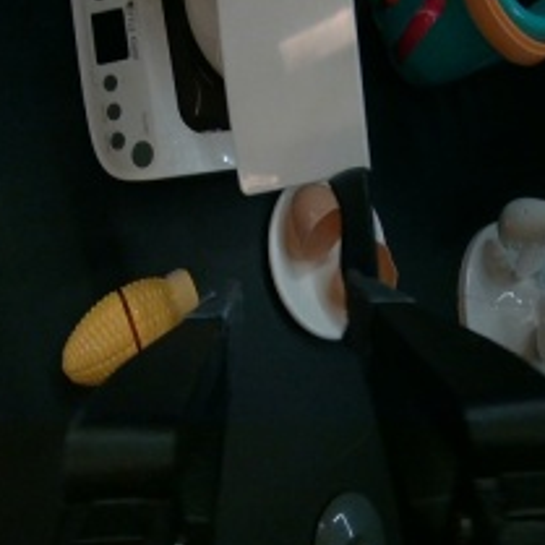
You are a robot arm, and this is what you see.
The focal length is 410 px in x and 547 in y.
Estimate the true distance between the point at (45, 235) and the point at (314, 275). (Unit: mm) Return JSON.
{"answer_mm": 200}
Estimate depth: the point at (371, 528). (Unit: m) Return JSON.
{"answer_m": 0.332}
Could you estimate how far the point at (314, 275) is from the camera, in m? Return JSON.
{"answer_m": 0.338}
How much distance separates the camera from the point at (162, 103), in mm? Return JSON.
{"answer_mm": 299}
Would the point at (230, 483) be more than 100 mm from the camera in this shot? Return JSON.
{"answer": true}
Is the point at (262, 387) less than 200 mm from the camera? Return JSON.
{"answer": false}
